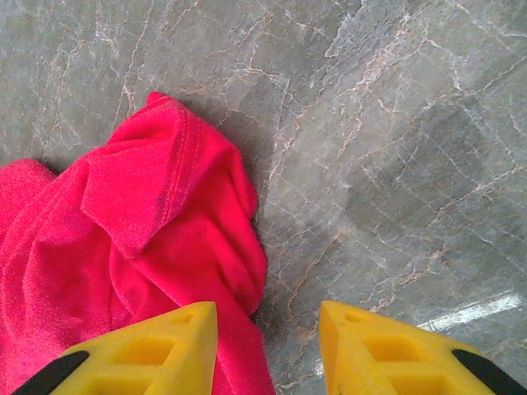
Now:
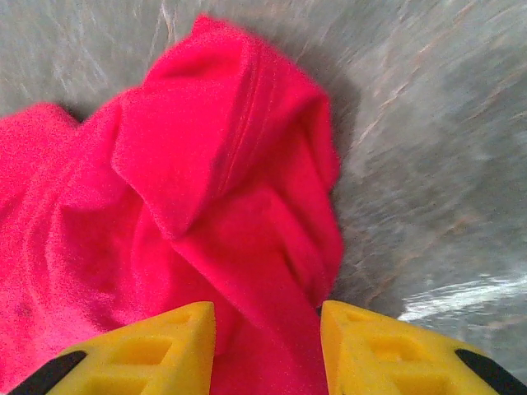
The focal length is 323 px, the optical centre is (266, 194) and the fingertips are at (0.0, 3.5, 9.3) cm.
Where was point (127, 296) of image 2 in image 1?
[94, 318]
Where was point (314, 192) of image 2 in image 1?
[239, 219]
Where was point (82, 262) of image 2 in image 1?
[55, 289]
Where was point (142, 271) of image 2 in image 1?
[107, 291]
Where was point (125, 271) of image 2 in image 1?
[92, 295]
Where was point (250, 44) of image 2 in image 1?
[181, 115]
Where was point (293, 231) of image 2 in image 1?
[225, 249]
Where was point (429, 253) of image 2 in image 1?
[324, 259]
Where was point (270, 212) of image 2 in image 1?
[207, 235]
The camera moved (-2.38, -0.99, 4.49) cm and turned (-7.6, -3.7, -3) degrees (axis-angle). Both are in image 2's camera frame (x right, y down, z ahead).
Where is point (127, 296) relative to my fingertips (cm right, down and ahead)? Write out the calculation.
In image 1: (94, 318)
Lens distortion: small
Corrected for the turn = (94, 318) rotated by (7.6, 3.7, 3) degrees = (121, 260)
Shift in y = 260 - 296 = -36 px
Pixels from centre = 260 - 194 = 66 px
Depth = (focal length * move down - pixels from centre * move ahead) / shift = (323 * (-0.99) - 66 * 4.49) / (-36) = (-319.77 - 296.34) / (-36) = -616.11 / (-36) = 17.1 cm
Right of the camera = (x - centre x) * depth / focal length = (127 - 266) * 17.1 / 323 = -7.4 cm
Down from the camera = (y - centre y) * depth / focal length = (296 - 194) * 17.1 / 323 = 5.4 cm
Offset = (right, down, depth) - fingertips = (-7.4, 5.4, 17.1) - (0.0, 3.5, 9.3) = (-7.4, 1.9, 7.8) cm
If I closed now, would that point be between the fingertips? no
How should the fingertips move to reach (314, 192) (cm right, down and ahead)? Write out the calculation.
In image 1: (239, 219)
Lens distortion: small
Corrected for the turn = (239, 219) rotated by (7.6, 3.7, 3) degrees = (260, 175)
Shift in x = 260 - 314 = -54 px
Pixels from centre = 260 - 266 = -6 px
Depth = (focal length * move right - pixels from centre * move ahead) / shift = (323 * (-2.38) - (-6) * 4.49) / (-54) = (-768.74 - (-26.94)) / (-54) = -741.8 / (-54) = 13.7 cm
Right of the camera = (x - centre x) * depth / focal length = (314 - 266) * 13.7 / 323 = 2.0 cm
Down from the camera = (y - centre y) * depth / focal length = (192 - 194) * 13.7 / 323 = -0.1 cm
Offset = (right, down, depth) - fingertips = (2.0, -0.1, 13.7) - (0.0, 3.5, 9.3) = (2.0, -3.6, 4.4) cm
If I closed now, would that point be between the fingertips? no
